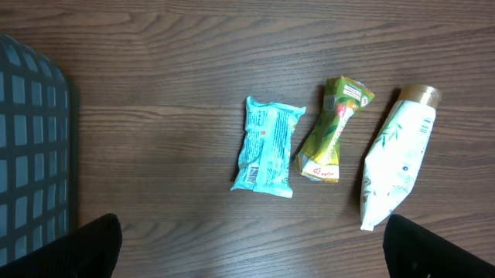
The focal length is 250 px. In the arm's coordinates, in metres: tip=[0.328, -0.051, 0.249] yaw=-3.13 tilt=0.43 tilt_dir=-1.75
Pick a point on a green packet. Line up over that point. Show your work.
Green packet: at (348, 96)
Going straight down, the gripper lands at: (231, 157)
Offset right in the picture ≈ 0.135 m
Offset up in the picture ≈ 0.078 m
Picture right, in the arm's axes = (cos(yaw), sin(yaw)) = (cos(-3.13), sin(-3.13)) = (-1.000, -0.012)
Picture up, in the arm's axes = (-sin(yaw), cos(yaw)) = (0.012, -1.000)
Move = offset right × picture right + offset up × picture up = 0.135 × (-1.000, -0.012) + 0.078 × (0.012, -1.000) = (-0.134, -0.080) m
Target = tip + move = (0.328, -0.051) + (-0.134, -0.080) = (0.194, -0.131) m
Distance to move = √((-0.134)² + (-0.080)²) = 0.156 m
Lined up before moving (within 0.02 m)? 0.156 ≥ 0.02, so no
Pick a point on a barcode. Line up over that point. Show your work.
Barcode: at (253, 171)
Going straight down, the gripper lands at: (231, 157)
Offset right in the picture ≈ 0.028 m
Offset up in the picture ≈ -0.015 m
Picture right, in the arm's axes = (cos(yaw), sin(yaw)) = (cos(-3.13), sin(-3.13)) = (-1.000, -0.012)
Picture up, in the arm's axes = (-sin(yaw), cos(yaw)) = (0.012, -1.000)
Move = offset right × picture right + offset up × picture up = 0.028 × (-1.000, -0.012) + (-0.015) × (0.012, -1.000) = (-0.028, 0.015) m
Target = tip + move = (0.328, -0.051) + (-0.028, 0.015) = (0.300, -0.036) m
Distance to move = √((-0.028)² + 0.015²) = 0.032 m
Lined up before moving (within 0.02 m)? 0.032 ≥ 0.02, so no
